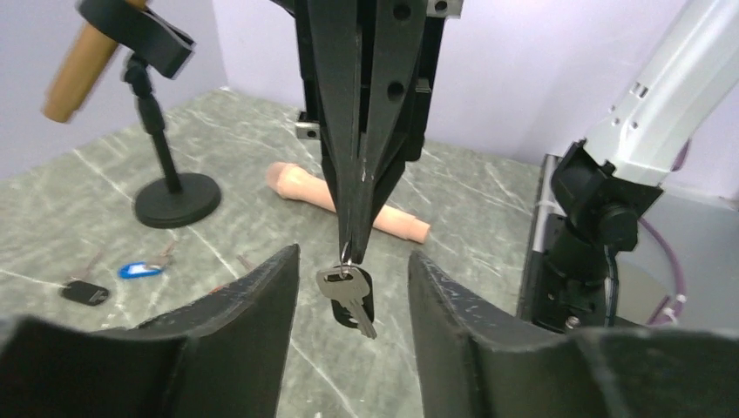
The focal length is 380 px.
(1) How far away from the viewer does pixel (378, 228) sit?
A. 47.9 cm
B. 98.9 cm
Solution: A
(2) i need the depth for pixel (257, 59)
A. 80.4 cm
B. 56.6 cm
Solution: A
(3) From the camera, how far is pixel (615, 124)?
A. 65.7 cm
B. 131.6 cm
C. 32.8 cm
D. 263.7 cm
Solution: C
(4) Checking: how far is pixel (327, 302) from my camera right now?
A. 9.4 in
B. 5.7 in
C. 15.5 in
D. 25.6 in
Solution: C
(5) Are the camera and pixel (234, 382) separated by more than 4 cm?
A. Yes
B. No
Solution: A
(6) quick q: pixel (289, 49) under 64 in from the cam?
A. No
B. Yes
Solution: B
